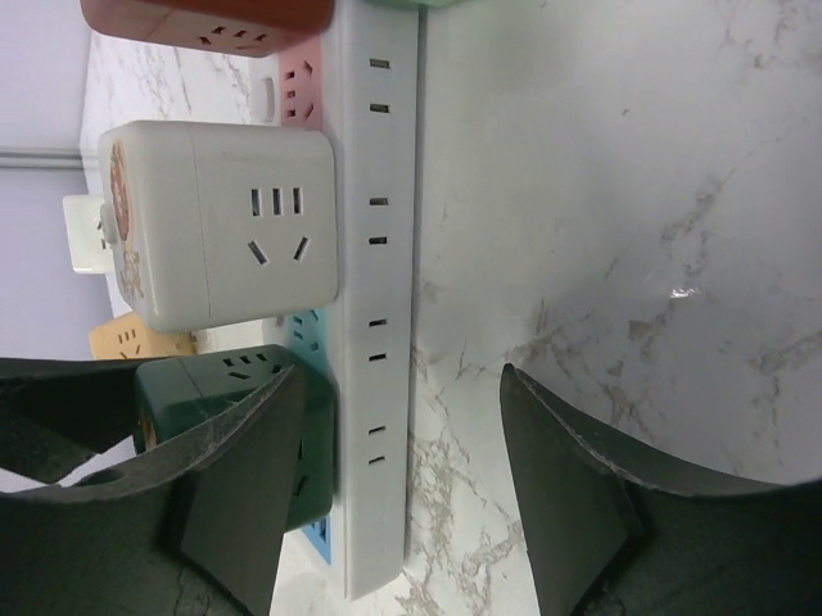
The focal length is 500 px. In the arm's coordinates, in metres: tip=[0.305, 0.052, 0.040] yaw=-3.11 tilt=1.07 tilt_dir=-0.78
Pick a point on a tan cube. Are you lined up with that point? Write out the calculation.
Tan cube: pixel (121, 339)
Spot straight below the gripper: (475, 361)
Offset right in the image ~ -0.340 m
Offset up in the image ~ -0.044 m (as if seen from straight overhead; perspective puts the point's pixel above the landing spot)
Image right, in the arm's axes = (cos(yaw), sin(yaw)) = (cos(-3.11), sin(-3.11)) = (-1.000, -0.032)
Image up, in the arm's axes = (-sin(yaw), cos(yaw)) = (0.032, -1.000)
Move = offset right * image right + offset up * image up = -0.340 * (-1.000, -0.032) + (-0.044) * (0.032, -1.000) = (0.339, 0.055) m
Target = tip + move = (0.305, 0.052) + (0.339, 0.055) = (0.644, 0.107) m
Distance to move = sqrt(0.339**2 + 0.055**2) = 0.343 m
Lined up (within 0.02 m)? 0.343 >= 0.02, so no
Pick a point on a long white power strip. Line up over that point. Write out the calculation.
Long white power strip: pixel (357, 339)
Spot straight below the gripper: (475, 361)
Offset right in the image ~ -0.029 m
Offset up in the image ~ 0.007 m
Image right, in the arm's axes = (cos(yaw), sin(yaw)) = (cos(-3.11), sin(-3.11)) = (-1.000, -0.032)
Image up, in the arm's axes = (-sin(yaw), cos(yaw)) = (0.032, -1.000)
Move = offset right * image right + offset up * image up = -0.029 * (-1.000, -0.032) + 0.007 * (0.032, -1.000) = (0.029, -0.006) m
Target = tip + move = (0.305, 0.052) + (0.029, -0.006) = (0.334, 0.046) m
Distance to move = sqrt(0.029**2 + (-0.006)**2) = 0.030 m
Lined up before the move (within 0.02 m)? 0.030 >= 0.02, so no
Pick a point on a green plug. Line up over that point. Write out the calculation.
Green plug: pixel (181, 390)
Spot straight below the gripper: (475, 361)
Offset right in the image ~ -0.057 m
Offset up in the image ~ -0.008 m
Image right, in the arm's axes = (cos(yaw), sin(yaw)) = (cos(-3.11), sin(-3.11)) = (-1.000, -0.032)
Image up, in the arm's axes = (-sin(yaw), cos(yaw)) = (0.032, -1.000)
Move = offset right * image right + offset up * image up = -0.057 * (-1.000, -0.032) + (-0.008) * (0.032, -1.000) = (0.057, 0.010) m
Target = tip + move = (0.305, 0.052) + (0.057, 0.010) = (0.362, 0.062) m
Distance to move = sqrt(0.057**2 + 0.010**2) = 0.058 m
Lined up before the move (within 0.02 m)? 0.058 >= 0.02, so no
